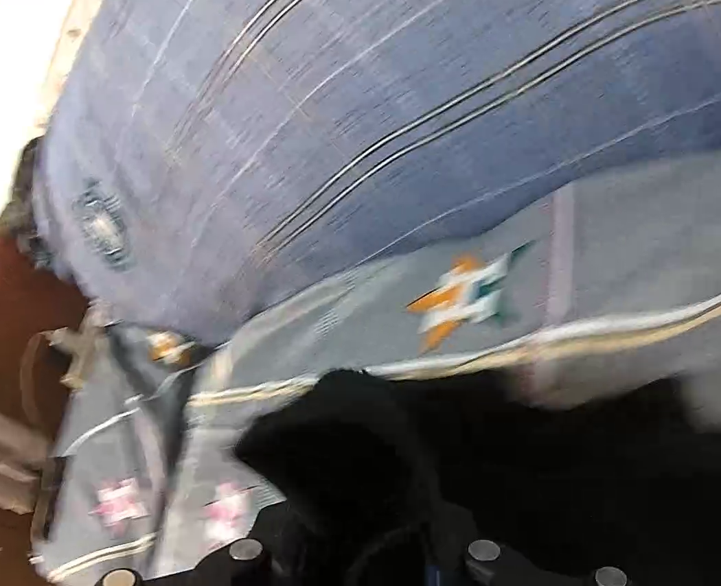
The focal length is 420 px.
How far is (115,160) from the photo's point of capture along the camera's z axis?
1.509 feet

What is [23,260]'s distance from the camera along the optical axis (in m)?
0.708

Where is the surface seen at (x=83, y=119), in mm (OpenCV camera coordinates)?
(-360, -246, 440)

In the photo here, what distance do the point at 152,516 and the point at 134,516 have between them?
3.3 cm

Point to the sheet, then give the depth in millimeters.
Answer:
[695,257], 184 millimeters

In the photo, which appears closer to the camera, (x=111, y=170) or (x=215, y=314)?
(x=111, y=170)

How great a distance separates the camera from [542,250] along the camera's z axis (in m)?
0.283

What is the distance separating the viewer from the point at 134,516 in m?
0.483

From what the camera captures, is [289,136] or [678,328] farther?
[289,136]

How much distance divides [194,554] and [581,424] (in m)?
0.417

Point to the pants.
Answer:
(591, 478)

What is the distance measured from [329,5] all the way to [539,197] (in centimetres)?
22.9

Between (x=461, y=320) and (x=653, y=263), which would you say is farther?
(x=461, y=320)

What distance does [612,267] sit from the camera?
0.227 metres

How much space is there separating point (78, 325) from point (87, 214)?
0.327 metres

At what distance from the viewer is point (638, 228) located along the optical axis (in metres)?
0.229

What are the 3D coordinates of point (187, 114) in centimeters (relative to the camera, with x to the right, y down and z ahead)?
(-17.5, -18.9, 38.3)

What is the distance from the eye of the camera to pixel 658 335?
17.9cm

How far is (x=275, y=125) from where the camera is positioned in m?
0.361
